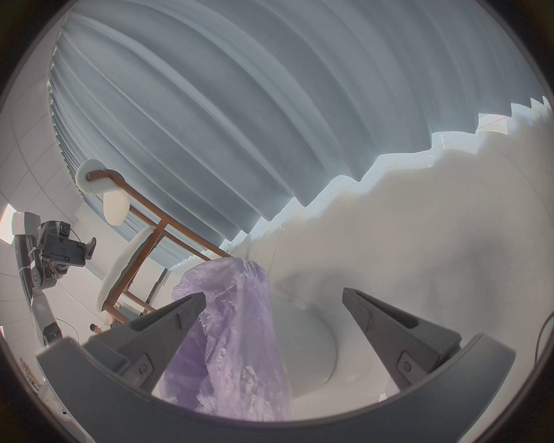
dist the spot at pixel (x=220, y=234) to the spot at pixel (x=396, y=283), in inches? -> About 39.3 in apart.
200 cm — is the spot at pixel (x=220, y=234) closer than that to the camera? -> yes
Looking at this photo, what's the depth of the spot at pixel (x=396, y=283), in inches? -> Its depth is about 8.6 in.
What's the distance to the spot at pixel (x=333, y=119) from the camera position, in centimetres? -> 34.5 cm.
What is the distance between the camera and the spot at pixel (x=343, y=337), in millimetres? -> I'd say 227 mm.
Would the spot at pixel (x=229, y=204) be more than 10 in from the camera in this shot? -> yes
